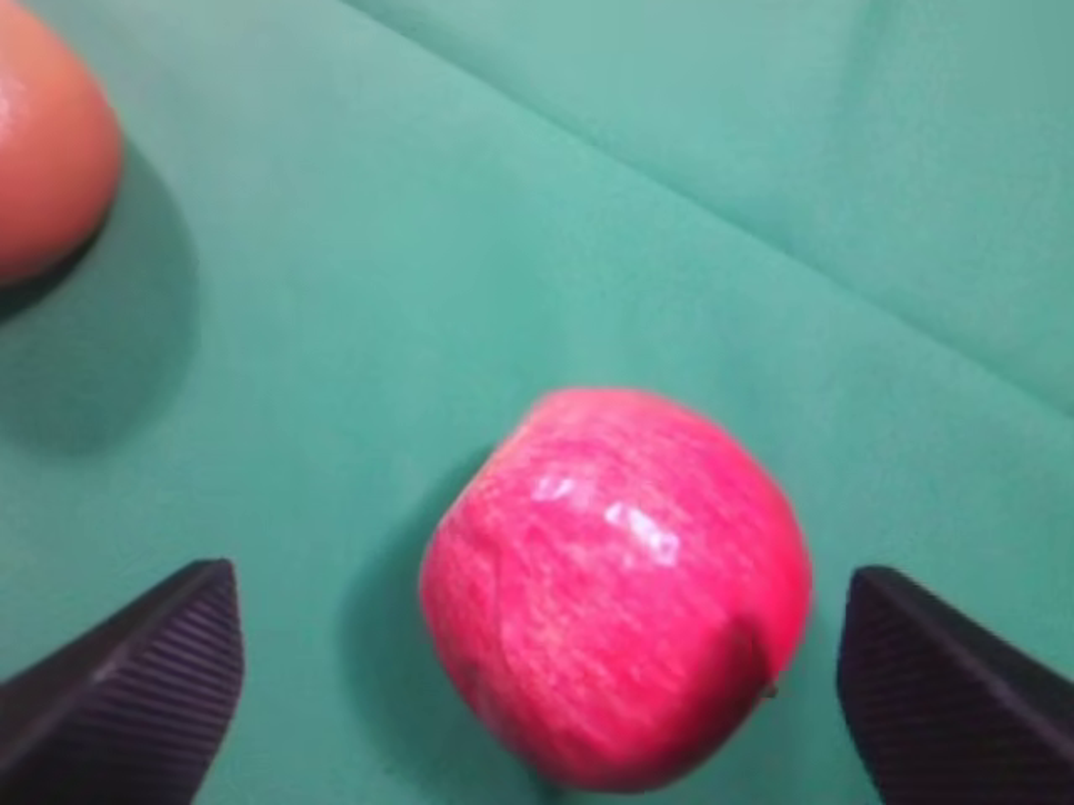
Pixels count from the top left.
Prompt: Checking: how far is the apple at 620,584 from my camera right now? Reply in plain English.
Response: Around 143 mm.

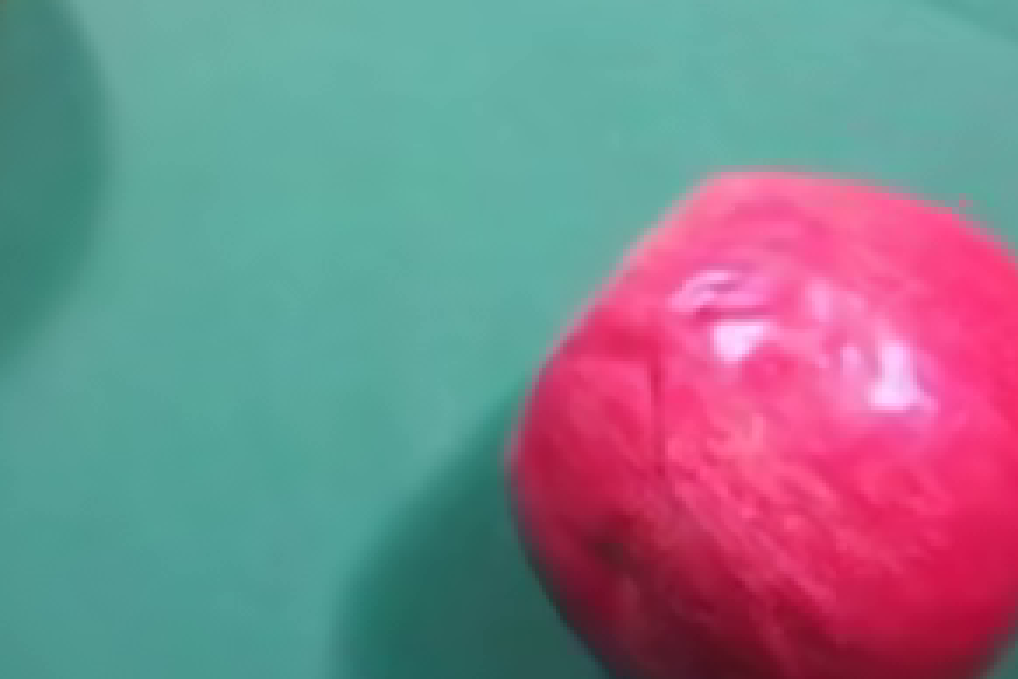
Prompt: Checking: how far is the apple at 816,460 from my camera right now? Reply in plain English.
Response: Around 206 mm.

